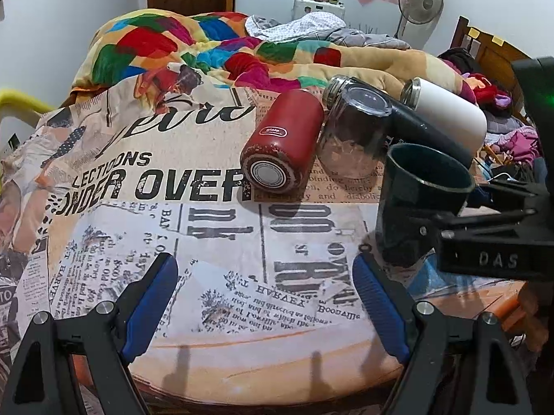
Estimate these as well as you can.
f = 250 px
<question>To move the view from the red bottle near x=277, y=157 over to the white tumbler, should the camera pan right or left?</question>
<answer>right</answer>
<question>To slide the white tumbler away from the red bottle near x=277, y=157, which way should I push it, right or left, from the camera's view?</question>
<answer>right</answer>
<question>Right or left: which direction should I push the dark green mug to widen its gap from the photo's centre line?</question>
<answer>right</answer>
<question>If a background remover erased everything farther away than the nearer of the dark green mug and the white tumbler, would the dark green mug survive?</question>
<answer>yes</answer>
